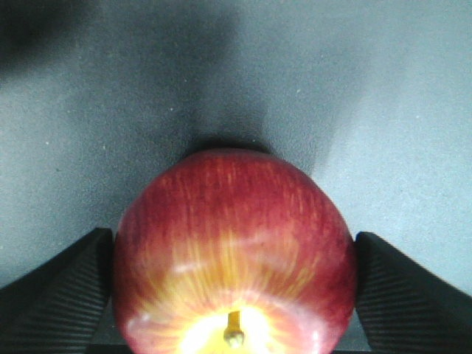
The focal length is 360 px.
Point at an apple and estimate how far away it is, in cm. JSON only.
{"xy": [234, 258], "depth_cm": 9.2}
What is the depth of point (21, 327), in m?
0.068
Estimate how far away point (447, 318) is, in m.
0.073
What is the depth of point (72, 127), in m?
0.145
